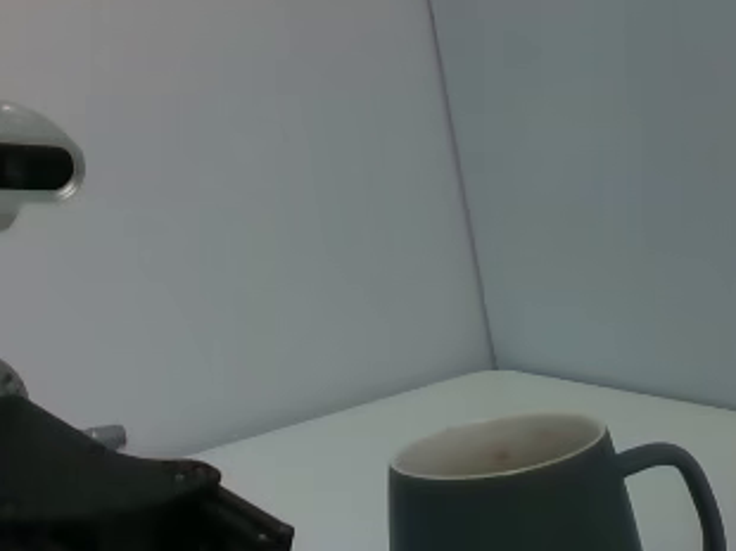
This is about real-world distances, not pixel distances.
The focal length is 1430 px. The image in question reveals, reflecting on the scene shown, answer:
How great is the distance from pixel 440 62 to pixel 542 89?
5.52 inches

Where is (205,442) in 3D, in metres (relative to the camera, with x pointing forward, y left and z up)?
(1.001, 0.113, -0.117)

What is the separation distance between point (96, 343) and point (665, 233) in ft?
1.255

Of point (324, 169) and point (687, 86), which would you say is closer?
point (687, 86)

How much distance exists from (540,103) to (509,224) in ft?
0.341

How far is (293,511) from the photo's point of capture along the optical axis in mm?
821

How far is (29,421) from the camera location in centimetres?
51.7

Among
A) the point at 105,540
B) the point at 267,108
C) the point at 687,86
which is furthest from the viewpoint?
the point at 267,108

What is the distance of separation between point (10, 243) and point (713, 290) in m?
0.446

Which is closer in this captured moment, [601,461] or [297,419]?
[601,461]

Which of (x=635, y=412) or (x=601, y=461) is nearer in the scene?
(x=601, y=461)

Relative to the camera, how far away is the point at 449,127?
3.534 ft

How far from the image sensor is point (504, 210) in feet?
3.373

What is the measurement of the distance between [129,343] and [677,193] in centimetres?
38.1

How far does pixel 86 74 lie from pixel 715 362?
44.5 cm

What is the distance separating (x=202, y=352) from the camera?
1001mm

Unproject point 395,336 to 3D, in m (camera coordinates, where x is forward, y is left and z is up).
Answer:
(1.065, -0.020, -0.045)

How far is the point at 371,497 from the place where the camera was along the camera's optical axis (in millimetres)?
820

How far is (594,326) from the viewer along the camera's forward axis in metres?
0.951

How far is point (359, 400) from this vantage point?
105.3 cm

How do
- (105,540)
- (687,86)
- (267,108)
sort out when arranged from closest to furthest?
(105,540) < (687,86) < (267,108)

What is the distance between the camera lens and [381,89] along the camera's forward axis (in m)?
1.056

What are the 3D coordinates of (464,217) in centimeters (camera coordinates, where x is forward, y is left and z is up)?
(108.4, -7.2, 4.4)
